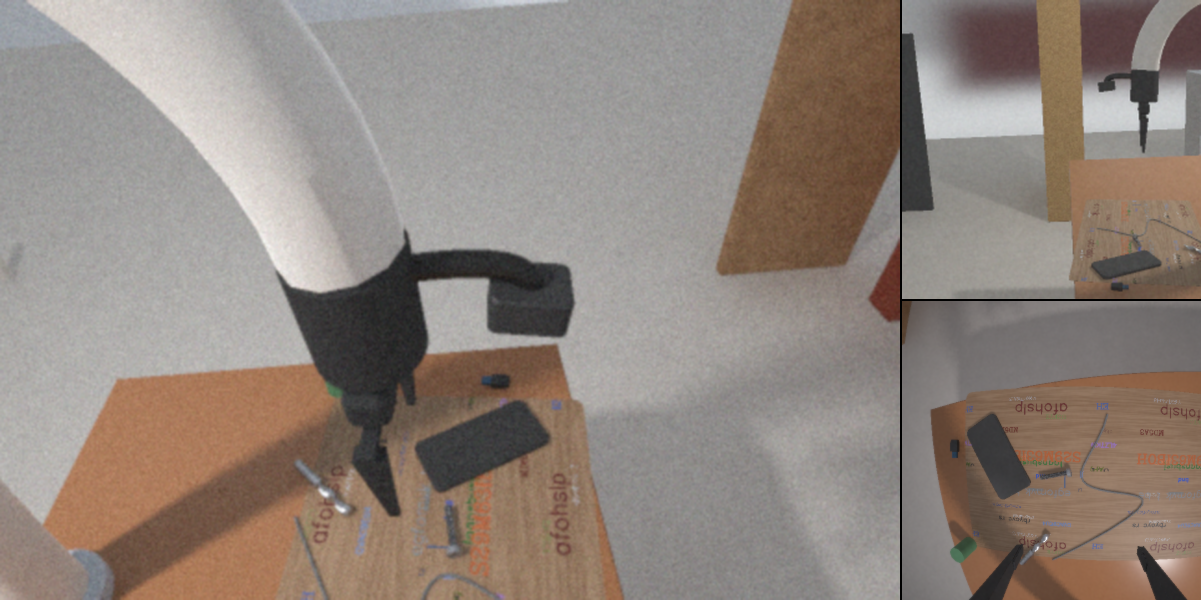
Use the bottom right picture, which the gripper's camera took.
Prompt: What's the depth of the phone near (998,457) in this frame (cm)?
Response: 37.5 centimeters

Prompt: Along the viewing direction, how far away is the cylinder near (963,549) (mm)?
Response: 369 millimeters

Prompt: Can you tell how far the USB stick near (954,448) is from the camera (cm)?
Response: 39.2 centimeters

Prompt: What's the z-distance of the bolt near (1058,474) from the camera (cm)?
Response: 35.3 centimeters

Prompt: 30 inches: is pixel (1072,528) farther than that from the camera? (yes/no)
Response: no

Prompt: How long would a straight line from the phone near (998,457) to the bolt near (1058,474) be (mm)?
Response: 109 millimeters

